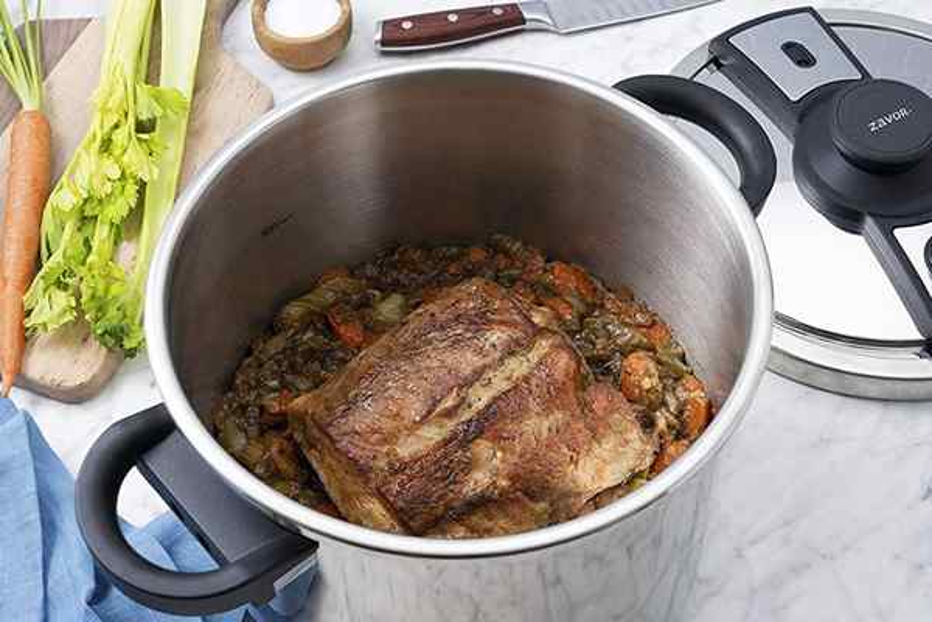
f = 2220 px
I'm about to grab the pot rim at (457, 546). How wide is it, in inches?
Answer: 9.1
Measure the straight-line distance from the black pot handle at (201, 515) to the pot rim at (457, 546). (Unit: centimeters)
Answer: 11.1
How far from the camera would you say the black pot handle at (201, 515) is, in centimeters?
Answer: 84.6
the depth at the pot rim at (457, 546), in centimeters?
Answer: 79.4
